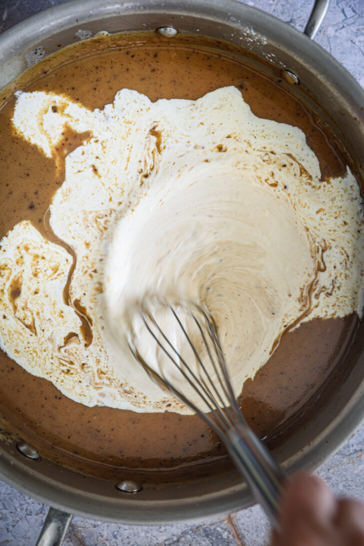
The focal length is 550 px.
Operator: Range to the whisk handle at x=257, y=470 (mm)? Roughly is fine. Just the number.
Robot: 370
